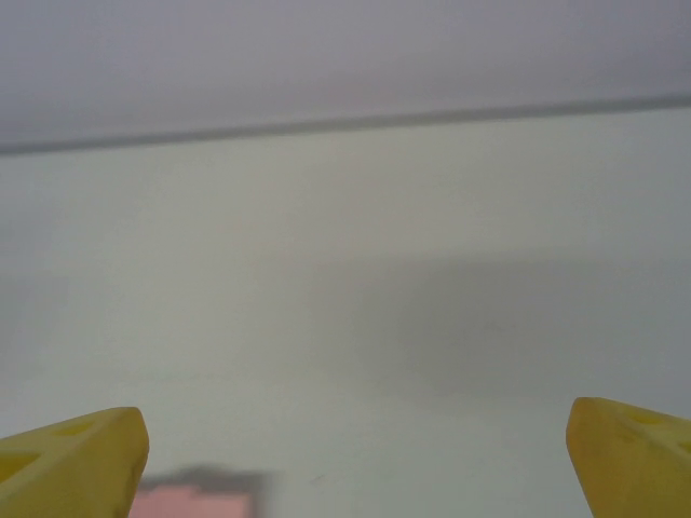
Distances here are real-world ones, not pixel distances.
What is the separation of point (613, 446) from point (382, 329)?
217mm

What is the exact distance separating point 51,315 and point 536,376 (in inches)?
14.67

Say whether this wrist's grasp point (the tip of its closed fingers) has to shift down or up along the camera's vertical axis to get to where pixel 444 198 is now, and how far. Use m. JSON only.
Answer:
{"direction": "up", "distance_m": 0.086}

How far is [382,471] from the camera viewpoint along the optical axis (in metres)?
0.243

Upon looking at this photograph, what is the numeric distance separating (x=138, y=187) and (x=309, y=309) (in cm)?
23.9

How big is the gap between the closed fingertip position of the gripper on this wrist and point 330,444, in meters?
0.180

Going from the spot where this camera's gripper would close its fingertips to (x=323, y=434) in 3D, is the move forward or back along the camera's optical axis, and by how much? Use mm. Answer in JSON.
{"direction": "forward", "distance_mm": 166}

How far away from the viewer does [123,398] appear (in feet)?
0.961

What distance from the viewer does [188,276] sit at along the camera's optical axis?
34.6cm

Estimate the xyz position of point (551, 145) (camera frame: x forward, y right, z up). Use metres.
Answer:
(0.369, 0.179, 0.100)

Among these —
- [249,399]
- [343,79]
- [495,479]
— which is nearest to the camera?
[495,479]

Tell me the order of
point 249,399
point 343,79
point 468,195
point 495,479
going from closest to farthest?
point 495,479 → point 249,399 → point 468,195 → point 343,79

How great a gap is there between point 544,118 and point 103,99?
0.464 m

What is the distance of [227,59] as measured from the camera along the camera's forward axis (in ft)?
1.341

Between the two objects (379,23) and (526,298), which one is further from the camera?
(379,23)

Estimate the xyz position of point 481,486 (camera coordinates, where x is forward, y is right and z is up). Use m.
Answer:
(0.231, 0.074, -0.126)

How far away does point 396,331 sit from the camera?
11.46 inches

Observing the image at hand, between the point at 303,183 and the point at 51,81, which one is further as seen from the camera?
the point at 51,81

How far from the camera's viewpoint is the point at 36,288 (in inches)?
14.33

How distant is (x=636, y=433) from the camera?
0.240ft

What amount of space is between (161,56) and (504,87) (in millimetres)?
333

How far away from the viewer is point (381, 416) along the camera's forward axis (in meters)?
0.261

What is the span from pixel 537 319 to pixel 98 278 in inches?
13.79

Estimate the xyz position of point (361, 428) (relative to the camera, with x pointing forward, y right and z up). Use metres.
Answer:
(0.258, 0.008, -0.104)

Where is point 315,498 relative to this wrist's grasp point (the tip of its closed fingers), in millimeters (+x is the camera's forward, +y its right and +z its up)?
(146, -19, -102)

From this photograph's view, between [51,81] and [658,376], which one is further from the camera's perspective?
[51,81]

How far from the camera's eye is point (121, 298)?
34.4cm
